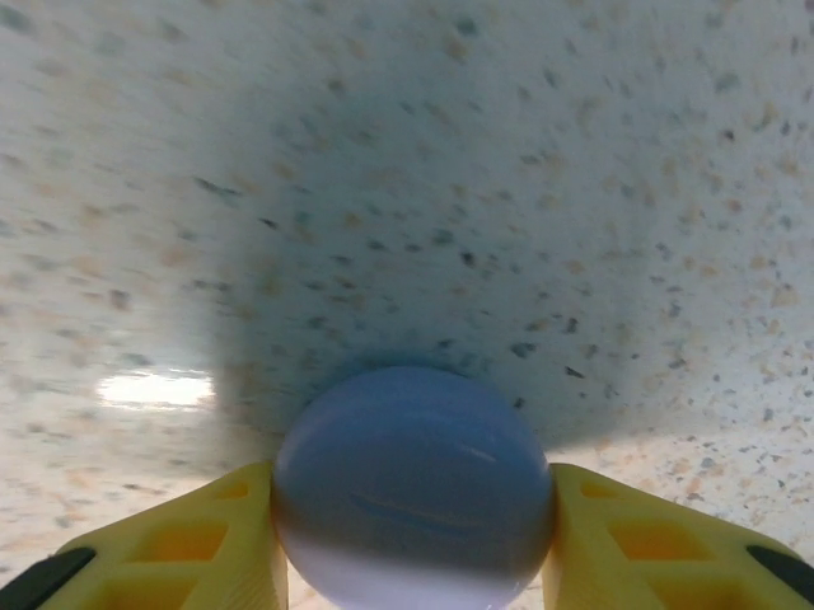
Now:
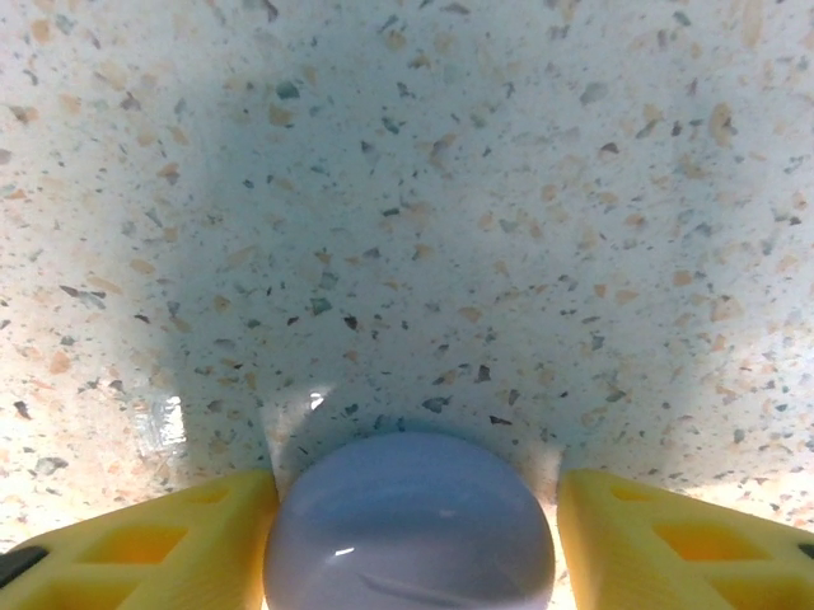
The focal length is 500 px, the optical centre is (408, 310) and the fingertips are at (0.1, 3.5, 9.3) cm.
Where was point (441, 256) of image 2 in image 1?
[564, 207]
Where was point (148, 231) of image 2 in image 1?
[298, 137]
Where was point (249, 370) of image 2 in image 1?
[359, 291]
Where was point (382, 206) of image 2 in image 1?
[522, 151]
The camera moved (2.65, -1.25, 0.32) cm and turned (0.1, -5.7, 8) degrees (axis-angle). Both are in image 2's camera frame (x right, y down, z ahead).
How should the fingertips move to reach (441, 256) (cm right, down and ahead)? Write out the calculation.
Match in image 1: (564, 207)
Lens distortion: small
With the camera's turn undone = (564, 207) rotated by (-0.1, 5.7, -8) degrees = (604, 179)
Parallax in x = 604 - 441 = 163 px
Pixels from centre = 604 - 408 = 196 px
Depth = (focal length * move right - pixels from centre * move ahead) / parallax = (500 * 2.65 - 196 * 0.32) / 163 = (1325 - 62.72) / 163 = 1262.28 / 163 = 7.7 cm
Right of the camera = (x - centre x) * depth / focal length = (441 - 408) * 7.7 / 500 = 0.5 cm
Down from the camera = (y - centre y) * depth / focal length = (256 - 310) * 7.7 / 500 = -0.8 cm
From the fingertips = (right, down, depth) - fingertips = (0.5, -0.8, 7.7) - (0.1, 3.5, 9.3) = (0.4, -4.3, -1.6) cm
Between the fingers? no
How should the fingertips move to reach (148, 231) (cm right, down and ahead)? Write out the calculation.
Match in image 1: (298, 137)
Lens distortion: small
With the camera's turn undone = (298, 137) rotated by (-0.1, 5.7, -8) degrees = (327, 154)
Parallax in x = 327 - 148 = 179 px
Pixels from centre = 327 - 408 = -81 px
Depth = (focal length * move right - pixels from centre * move ahead) / parallax = (500 * 2.65 - (-81) * 0.32) / 179 = (1325 - (-25.92)) / 179 = 1350.92 / 179 = 7.5 cm
Right of the camera = (x - centre x) * depth / focal length = (148 - 408) * 7.5 / 500 = -3.9 cm
Down from the camera = (y - centre y) * depth / focal length = (231 - 310) * 7.5 / 500 = -1.2 cm
From the fingertips = (right, down, depth) - fingertips = (-3.9, -1.2, 7.5) - (0.1, 3.5, 9.3) = (-4.0, -4.7, -1.8) cm
Between the fingers? no
